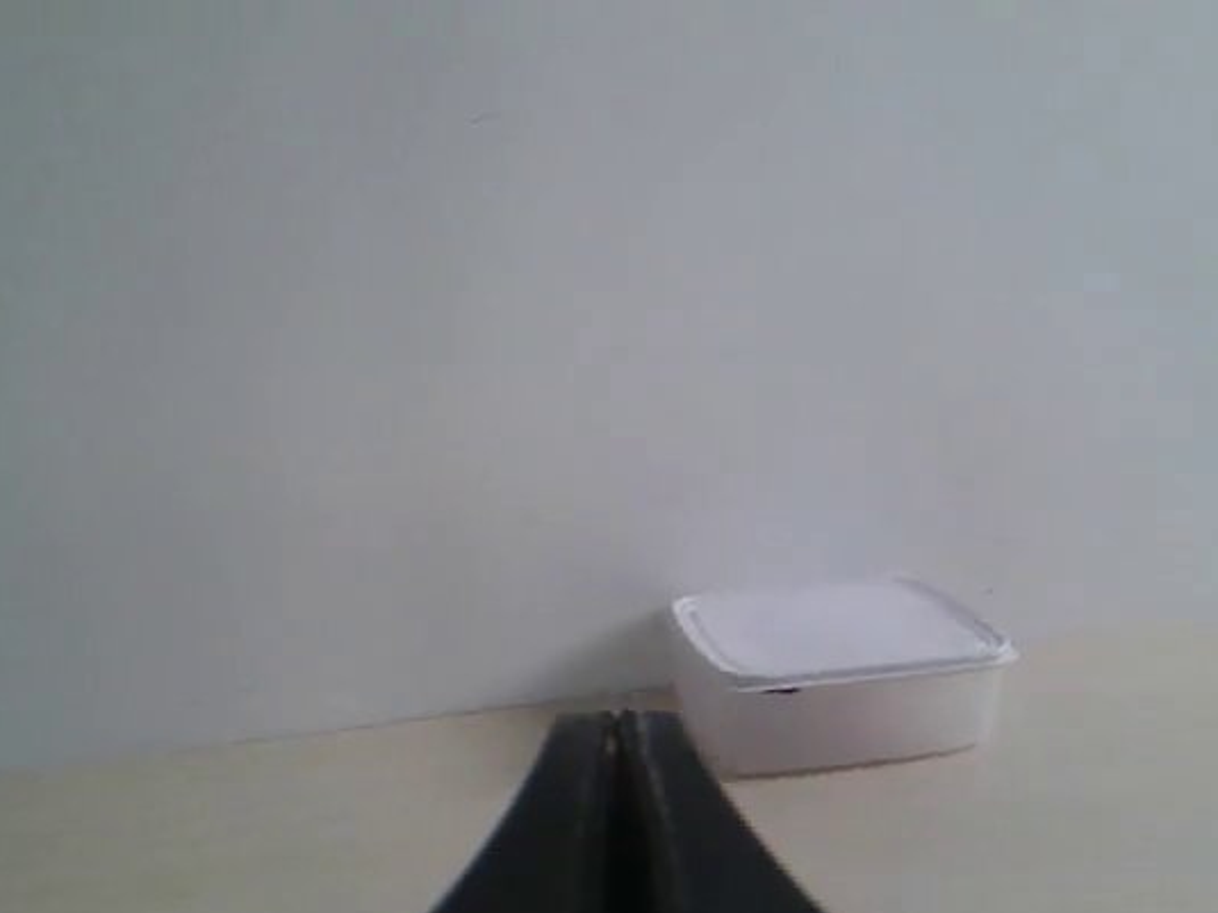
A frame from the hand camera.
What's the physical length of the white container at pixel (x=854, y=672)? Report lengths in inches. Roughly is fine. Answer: It's about 8 in long.
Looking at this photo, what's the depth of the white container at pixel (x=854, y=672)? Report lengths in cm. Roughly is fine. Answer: 63 cm, roughly.
